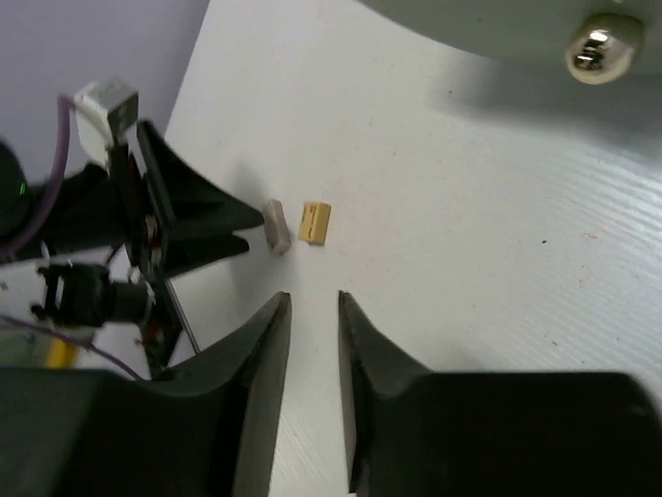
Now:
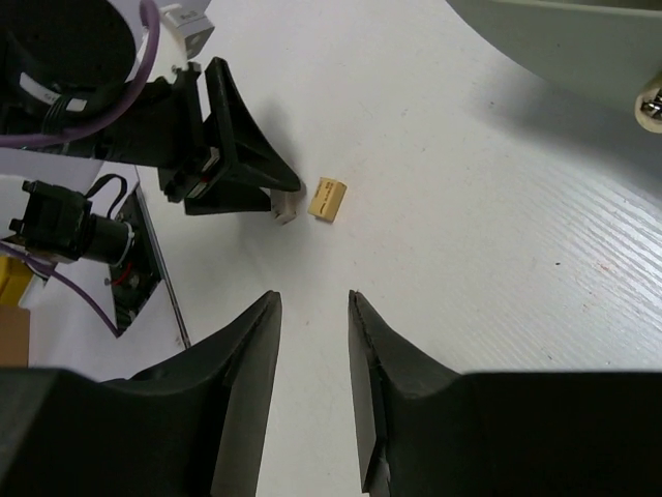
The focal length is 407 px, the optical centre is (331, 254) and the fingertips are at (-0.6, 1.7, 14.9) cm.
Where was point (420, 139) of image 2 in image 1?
[390, 144]
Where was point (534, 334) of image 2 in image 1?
[534, 322]
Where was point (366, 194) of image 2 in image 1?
[349, 209]
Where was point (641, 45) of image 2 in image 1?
out of view
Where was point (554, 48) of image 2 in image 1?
[478, 23]
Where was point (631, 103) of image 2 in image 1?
[562, 60]
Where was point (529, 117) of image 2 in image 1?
[488, 98]
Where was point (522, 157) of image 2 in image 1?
[489, 140]
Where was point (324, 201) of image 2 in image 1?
[311, 225]
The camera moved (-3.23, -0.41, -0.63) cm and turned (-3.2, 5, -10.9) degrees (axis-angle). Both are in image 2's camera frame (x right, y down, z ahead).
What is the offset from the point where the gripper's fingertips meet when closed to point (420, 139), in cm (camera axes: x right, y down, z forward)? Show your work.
Same point in image 1: (390, 144)
Lens distortion: small
Corrected for the turn = (390, 144) rotated by (3.2, -5, 10.9) degrees = (377, 131)
Parallax in x = 377 - 420 = -43 px
Pixels from centre = 377 - 331 = 46 px
Depth = (focal length × move right - pixels from centre × move ahead) / parallax = (407 × (-3.23) - 46 × (-0.63)) / (-43) = (-1314.61 - (-28.98)) / (-43) = -1285.63 / (-43) = 29.9 cm
Right of the camera = (x - centre x) × depth / focal length = (420 - 331) × 29.9 / 407 = 6.5 cm
Down from the camera = (y - centre y) × depth / focal length = (139 - 254) × 29.9 / 407 = -8.4 cm
Offset = (right, down, depth) - fingertips = (6.5, -8.4, 29.9) - (-0.6, 1.7, 14.9) = (7.1, -10.1, 15.0) cm
If I closed now, would that point be between the fingertips? no
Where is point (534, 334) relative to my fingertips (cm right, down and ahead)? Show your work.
Same point in image 1: (534, 322)
Lens distortion: small
Corrected for the turn = (534, 322) rotated by (3.2, -5, 10.9) degrees = (476, 329)
Parallax in x = 476 - 534 = -58 px
Pixels from centre = 476 - 331 = 145 px
Depth = (focal length × move right - pixels from centre × move ahead) / parallax = (407 × (-3.23) - 145 × (-0.63)) / (-58) = (-1314.61 - (-91.35)) / (-58) = -1223.26 / (-58) = 21.1 cm
Right of the camera = (x - centre x) × depth / focal length = (534 - 331) × 21.1 / 407 = 10.5 cm
Down from the camera = (y - centre y) × depth / focal length = (334 - 254) × 21.1 / 407 = 4.1 cm
Offset = (right, down, depth) - fingertips = (10.5, 4.1, 21.1) - (-0.6, 1.7, 14.9) = (11.1, 2.4, 6.2) cm
If I closed now, would that point be between the fingertips? no
